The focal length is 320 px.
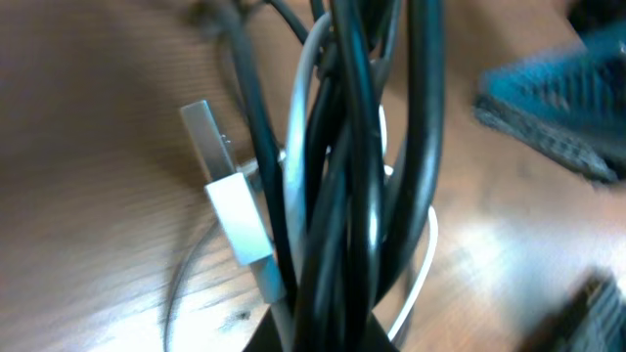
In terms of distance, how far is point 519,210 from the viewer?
370mm

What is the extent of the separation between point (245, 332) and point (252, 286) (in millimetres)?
28

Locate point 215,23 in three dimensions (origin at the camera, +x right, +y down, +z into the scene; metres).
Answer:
(-0.063, -0.097, 0.199)

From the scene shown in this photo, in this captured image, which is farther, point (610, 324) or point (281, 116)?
point (610, 324)

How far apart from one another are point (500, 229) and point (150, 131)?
0.350m

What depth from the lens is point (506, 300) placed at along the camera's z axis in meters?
0.344

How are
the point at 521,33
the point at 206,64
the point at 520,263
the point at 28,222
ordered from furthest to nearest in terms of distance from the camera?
the point at 521,33 → the point at 520,263 → the point at 206,64 → the point at 28,222

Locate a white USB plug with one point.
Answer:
(223, 196)

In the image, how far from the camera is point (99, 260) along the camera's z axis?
0.525 ft

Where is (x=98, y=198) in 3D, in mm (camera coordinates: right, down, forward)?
(-112, 11, 162)

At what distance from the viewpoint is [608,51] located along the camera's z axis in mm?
149

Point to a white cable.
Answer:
(297,127)

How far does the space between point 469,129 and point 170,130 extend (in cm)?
28.6

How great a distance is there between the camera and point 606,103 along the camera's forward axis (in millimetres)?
147

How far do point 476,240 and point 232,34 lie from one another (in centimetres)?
29.4

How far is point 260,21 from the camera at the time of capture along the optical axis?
0.215 metres

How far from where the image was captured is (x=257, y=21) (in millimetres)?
214

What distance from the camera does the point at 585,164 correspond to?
16.9 centimetres

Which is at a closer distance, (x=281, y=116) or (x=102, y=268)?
(x=102, y=268)
